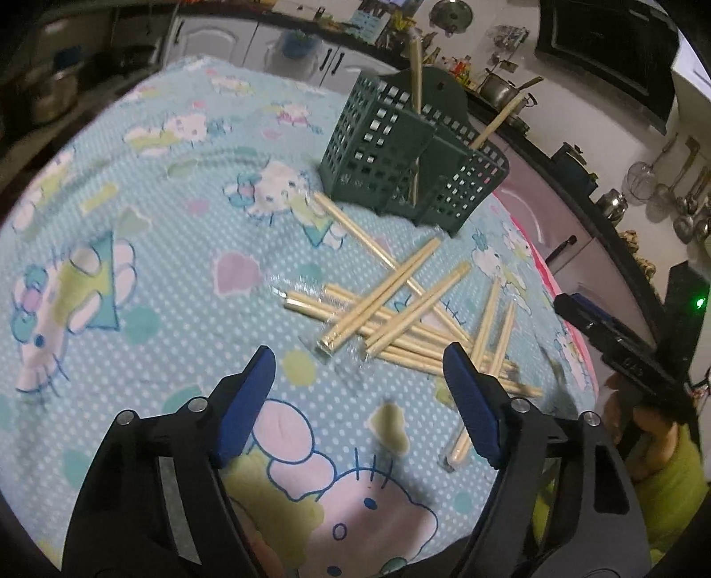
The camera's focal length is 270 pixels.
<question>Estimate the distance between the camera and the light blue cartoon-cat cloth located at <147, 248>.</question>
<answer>about 132 mm</answer>
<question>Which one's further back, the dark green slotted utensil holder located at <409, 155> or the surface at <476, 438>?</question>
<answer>the dark green slotted utensil holder located at <409, 155></answer>
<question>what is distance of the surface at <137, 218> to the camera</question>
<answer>about 139 mm</answer>
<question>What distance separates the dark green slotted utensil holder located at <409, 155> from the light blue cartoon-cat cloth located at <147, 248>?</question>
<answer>about 219 mm</answer>
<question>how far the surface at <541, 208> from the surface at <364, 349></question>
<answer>about 666 mm</answer>
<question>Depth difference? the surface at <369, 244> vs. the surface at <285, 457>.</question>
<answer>about 119 mm</answer>
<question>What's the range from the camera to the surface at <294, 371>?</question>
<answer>about 135 mm</answer>
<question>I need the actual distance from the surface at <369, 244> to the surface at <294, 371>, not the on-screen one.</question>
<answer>about 126 mm</answer>
